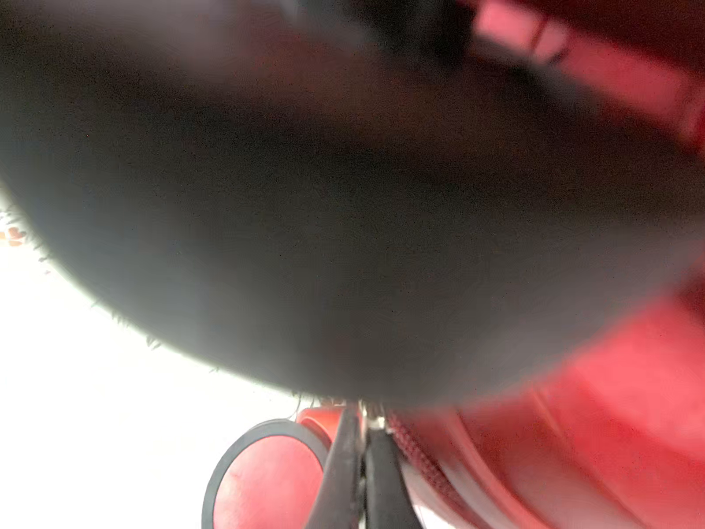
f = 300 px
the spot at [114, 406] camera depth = 16.8 cm.
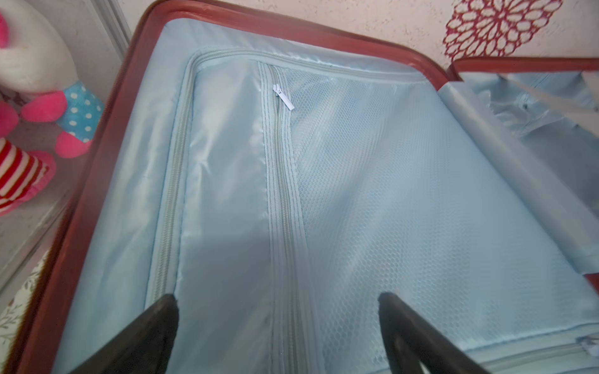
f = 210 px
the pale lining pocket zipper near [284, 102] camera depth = 21.2 cm.
